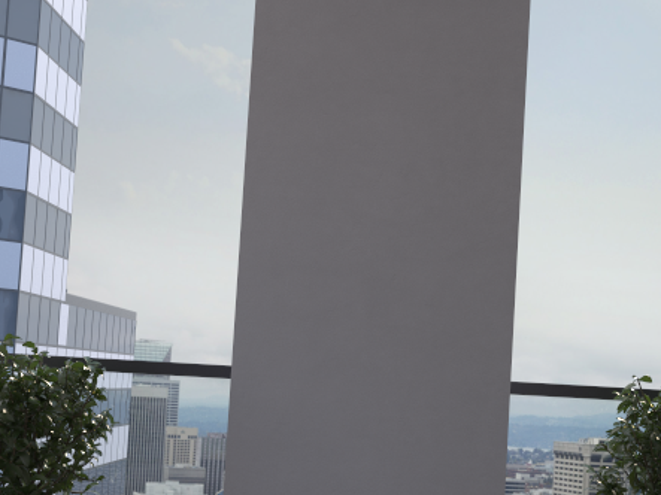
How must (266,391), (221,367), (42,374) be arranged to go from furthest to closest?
(221,367) > (266,391) > (42,374)

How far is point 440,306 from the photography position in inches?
186

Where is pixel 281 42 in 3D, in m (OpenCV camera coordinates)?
(-0.17, -0.74, 4.86)

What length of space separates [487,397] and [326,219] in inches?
33.9

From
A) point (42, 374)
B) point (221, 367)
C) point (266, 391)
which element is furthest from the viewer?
point (221, 367)

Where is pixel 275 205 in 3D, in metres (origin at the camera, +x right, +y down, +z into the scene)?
(-0.20, -0.15, 4.80)

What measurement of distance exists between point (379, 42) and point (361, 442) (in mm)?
1448

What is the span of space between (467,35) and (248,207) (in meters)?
1.02

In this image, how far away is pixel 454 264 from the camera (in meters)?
4.75

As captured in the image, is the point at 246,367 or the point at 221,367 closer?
the point at 246,367

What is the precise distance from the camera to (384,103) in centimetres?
482

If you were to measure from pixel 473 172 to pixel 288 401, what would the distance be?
1.06 meters

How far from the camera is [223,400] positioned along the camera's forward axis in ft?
16.7

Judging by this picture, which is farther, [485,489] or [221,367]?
[221,367]

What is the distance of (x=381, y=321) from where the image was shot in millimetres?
4739

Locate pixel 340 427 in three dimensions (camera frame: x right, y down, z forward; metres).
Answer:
(0.04, 0.64, 4.71)

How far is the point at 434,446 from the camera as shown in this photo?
4686 mm

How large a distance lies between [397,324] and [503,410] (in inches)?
19.3

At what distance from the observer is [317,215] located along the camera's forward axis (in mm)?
4791

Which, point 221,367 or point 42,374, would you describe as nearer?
point 42,374

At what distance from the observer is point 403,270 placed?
4754mm

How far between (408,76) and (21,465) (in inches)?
75.3

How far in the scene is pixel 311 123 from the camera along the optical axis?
4.83m
